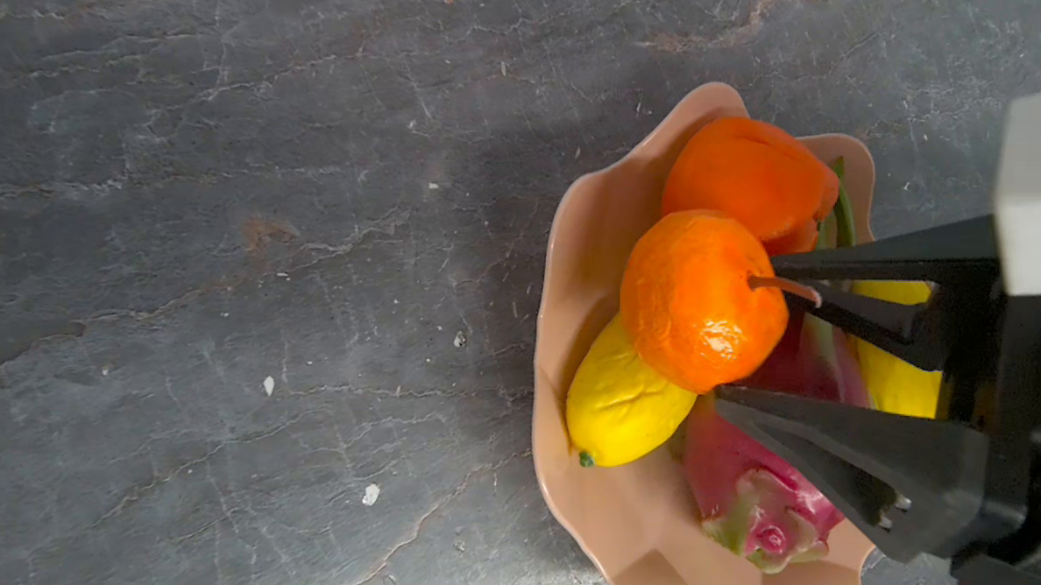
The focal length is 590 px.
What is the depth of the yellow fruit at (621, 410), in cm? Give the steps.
Actual size ≈ 4.5 cm
Endpoints: (578, 366), (658, 447)
Apparent size = √((658 - 578)² + (447 - 366)²) = 114 px
Depth = focal length × actual size / apparent size = 590 × 4.5 / 114 = 23.3 cm
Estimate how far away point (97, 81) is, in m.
0.22
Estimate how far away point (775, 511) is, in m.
0.25
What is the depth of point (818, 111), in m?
0.40
